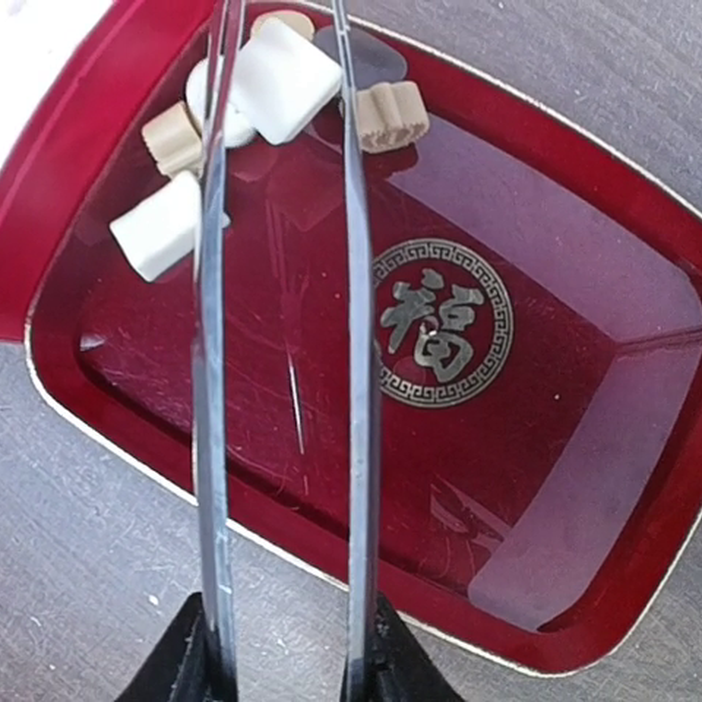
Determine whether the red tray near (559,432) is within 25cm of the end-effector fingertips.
yes
